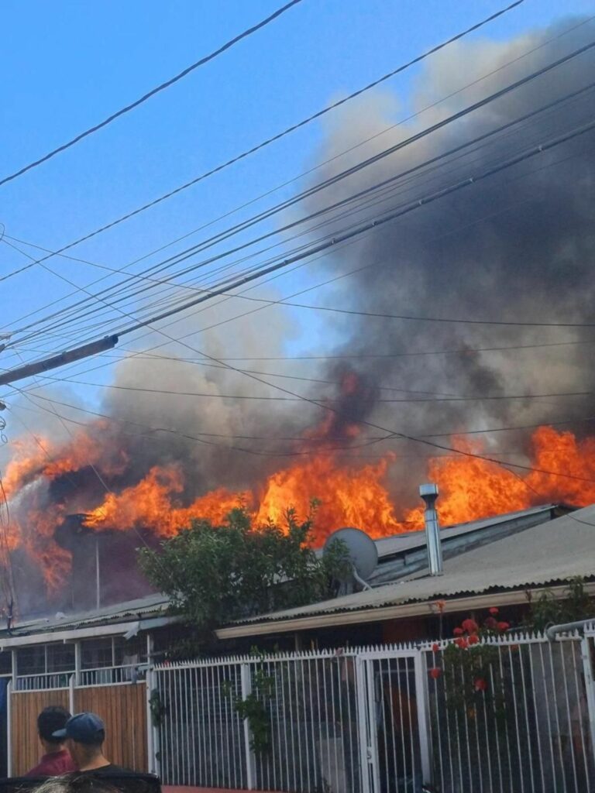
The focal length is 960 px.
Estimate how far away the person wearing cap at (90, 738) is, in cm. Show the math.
Opposite edges: (74, 715), (93, 771)
True span ~ 27.4 cm
Span in the image = sqrt((93 - 74)**2 + (771 - 715)**2) = 59 px
Distance from the camera = focal length * true span / span in the image = 960 * 27.4 / 59 = 445.8 cm
